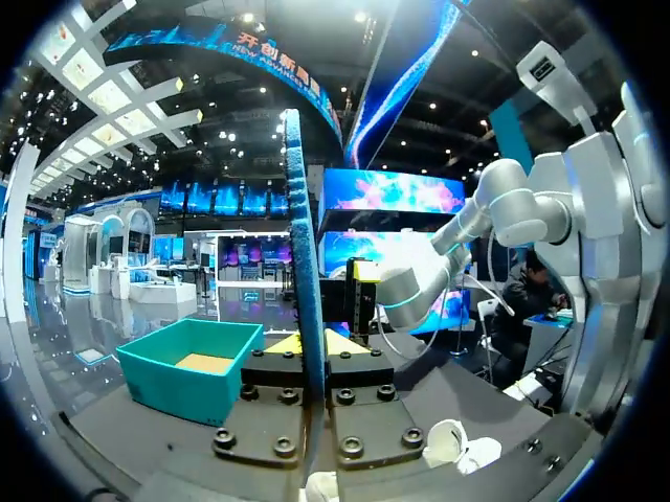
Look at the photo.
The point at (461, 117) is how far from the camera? 416.0 centimetres
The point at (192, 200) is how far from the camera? 628.4 centimetres
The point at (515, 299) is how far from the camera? 101.3 centimetres
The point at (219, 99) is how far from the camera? 379.1 centimetres
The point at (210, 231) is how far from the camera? 628.9 centimetres
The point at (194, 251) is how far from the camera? 604.0 centimetres
